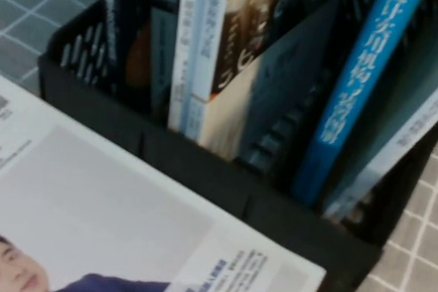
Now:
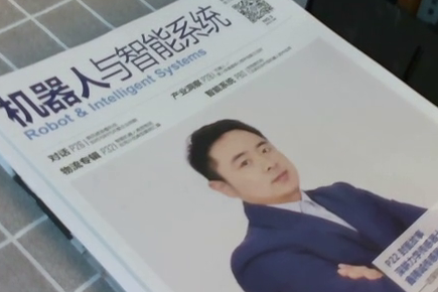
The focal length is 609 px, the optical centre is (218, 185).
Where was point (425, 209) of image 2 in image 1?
[168, 284]
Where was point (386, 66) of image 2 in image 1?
[123, 146]
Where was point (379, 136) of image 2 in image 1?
[122, 218]
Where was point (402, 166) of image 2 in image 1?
[145, 244]
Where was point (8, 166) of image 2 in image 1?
out of view
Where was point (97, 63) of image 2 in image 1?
out of view
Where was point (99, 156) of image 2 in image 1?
out of view
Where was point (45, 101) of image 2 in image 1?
out of view
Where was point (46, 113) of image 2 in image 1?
out of view
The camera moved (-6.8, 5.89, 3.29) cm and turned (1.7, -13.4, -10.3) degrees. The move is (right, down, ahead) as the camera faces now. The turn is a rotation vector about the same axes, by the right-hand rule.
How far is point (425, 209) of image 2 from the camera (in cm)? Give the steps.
Same point in image 1: (168, 284)
Lens distortion: small
Corrected for the turn = (168, 284) rotated by (-1.7, 13.4, 10.3) degrees = (292, 305)
Shift in x = 292 - 425 = -133 px
Pixels from centre = 292 - 218 = 74 px
Depth = (focal length * move right - pixels from centre * move ahead) / shift = (609 * (-6.8) - 74 * 3.29) / (-133) = (-4141.2 - 243.46) / (-133) = -4384.66 / (-133) = 33.0 cm
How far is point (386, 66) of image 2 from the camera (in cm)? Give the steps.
Same point in image 1: (123, 146)
Lens distortion: small
Corrected for the turn = (123, 146) rotated by (-1.7, 13.4, 10.3) degrees = (272, 161)
Shift in x = 272 - 386 = -114 px
Pixels from centre = 272 - 218 = 54 px
Depth = (focal length * move right - pixels from centre * move ahead) / shift = (609 * (-6.8) - 54 * 3.29) / (-114) = (-4141.2 - 177.66) / (-114) = -4318.86 / (-114) = 37.9 cm
